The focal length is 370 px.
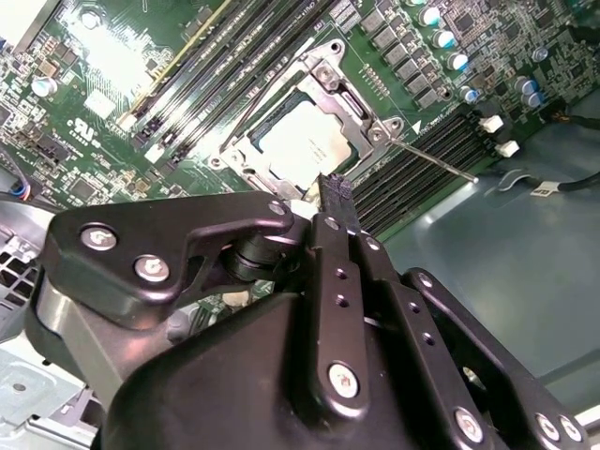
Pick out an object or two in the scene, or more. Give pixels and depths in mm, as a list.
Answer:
- thin locking lever [436, 159]: 220 mm

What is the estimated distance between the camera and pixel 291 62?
0.645 feet

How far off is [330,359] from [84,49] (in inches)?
8.05

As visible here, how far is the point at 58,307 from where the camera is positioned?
0.238 ft

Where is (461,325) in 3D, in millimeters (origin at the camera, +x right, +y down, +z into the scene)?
(46, 29, 104)

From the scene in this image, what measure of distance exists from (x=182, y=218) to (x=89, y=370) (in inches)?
1.46

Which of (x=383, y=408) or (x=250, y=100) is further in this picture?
(x=250, y=100)

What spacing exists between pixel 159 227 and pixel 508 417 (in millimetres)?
89

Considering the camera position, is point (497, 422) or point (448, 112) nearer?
point (497, 422)

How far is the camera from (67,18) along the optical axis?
18.3cm

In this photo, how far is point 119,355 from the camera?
6.6 centimetres

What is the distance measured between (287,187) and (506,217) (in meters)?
0.127

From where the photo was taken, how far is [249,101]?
20.5cm

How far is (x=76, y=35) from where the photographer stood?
0.186 metres

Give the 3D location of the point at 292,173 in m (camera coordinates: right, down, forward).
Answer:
(-0.004, -0.029, 0.222)

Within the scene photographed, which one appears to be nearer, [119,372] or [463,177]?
[119,372]

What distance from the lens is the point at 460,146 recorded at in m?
0.225

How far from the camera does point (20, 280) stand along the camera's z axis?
253 millimetres
